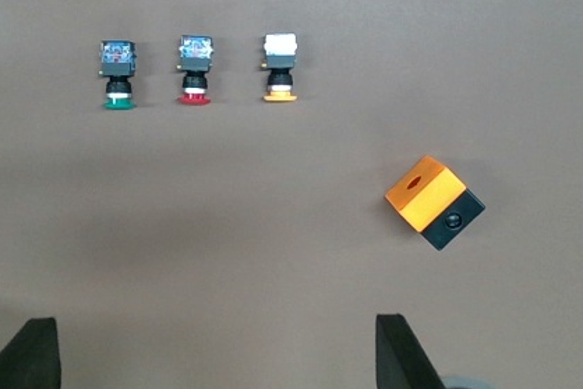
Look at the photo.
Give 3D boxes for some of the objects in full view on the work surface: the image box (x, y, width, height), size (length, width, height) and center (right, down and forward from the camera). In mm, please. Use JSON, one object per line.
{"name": "orange and black block", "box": [385, 156, 100, 94], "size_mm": [75, 73, 78], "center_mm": [159, 3, 644]}
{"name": "small toy robot figure", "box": [177, 35, 36, 71], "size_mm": [76, 37, 27], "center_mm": [-109, -144, 616]}
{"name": "small toy robot figure", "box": [99, 40, 38, 70], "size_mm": [77, 38, 28], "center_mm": [-200, -140, 611]}

